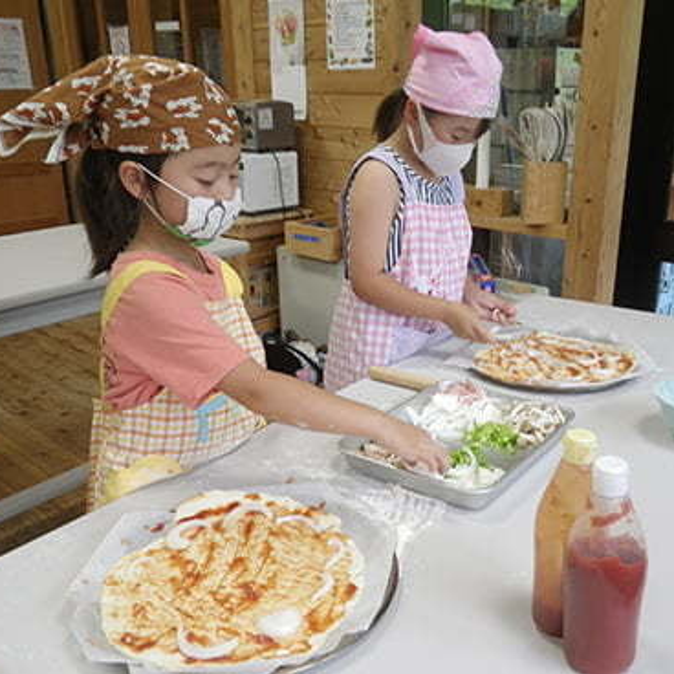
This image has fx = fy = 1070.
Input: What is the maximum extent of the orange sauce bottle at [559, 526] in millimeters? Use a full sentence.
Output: The span of the orange sauce bottle at [559, 526] along its longest direction is 192 millimeters.
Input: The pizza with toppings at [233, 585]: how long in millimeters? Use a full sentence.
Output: Judging from the image, the pizza with toppings at [233, 585] is about 269 millimeters long.
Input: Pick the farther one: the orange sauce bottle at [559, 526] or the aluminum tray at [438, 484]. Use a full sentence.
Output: Between the orange sauce bottle at [559, 526] and the aluminum tray at [438, 484], the object deeper in the scene is the aluminum tray.
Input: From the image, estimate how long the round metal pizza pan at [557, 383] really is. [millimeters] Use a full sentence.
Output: Lengthwise, the round metal pizza pan at [557, 383] comes in at around 235 millimeters.
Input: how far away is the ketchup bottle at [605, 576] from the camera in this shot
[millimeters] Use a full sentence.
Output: The ketchup bottle at [605, 576] sits 945 millimeters from the camera.
